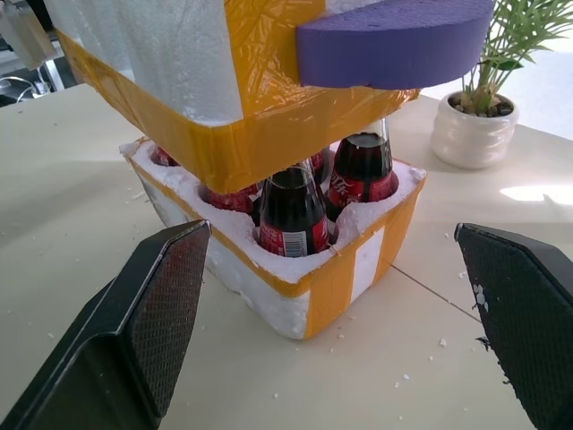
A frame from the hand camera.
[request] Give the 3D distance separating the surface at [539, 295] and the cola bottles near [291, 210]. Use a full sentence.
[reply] The real-world distance between the surface at [539, 295] and the cola bottles near [291, 210] is approximately 17.9 centimetres.
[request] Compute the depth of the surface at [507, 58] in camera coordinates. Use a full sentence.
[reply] The surface at [507, 58] appears at a camera distance of 40.6 centimetres.
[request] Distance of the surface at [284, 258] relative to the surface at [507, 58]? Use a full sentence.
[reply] The distance from the surface at [507, 58] to the surface at [284, 258] is 36.9 centimetres.
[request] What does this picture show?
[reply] It shows a white foam box bound with orange tape, with its lid raised above dark cola bottles with red labels.
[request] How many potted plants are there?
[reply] There is one potted plant.
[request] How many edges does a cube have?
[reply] A cube has twelve edges.
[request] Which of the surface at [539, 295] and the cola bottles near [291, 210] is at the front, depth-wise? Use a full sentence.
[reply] Checking the surface at [539, 295] against the cola bottles near [291, 210], the one with less depth is the surface at [539, 295].
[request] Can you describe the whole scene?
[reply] A foam box holding cola bottles sits on a pale tabletop scattered with small white crumbs, and its taped lid is held above it with a purple piece attached. A green plant in a white pot stands behind it to the right. Two black gripper fingers reach in from the left and right edges.
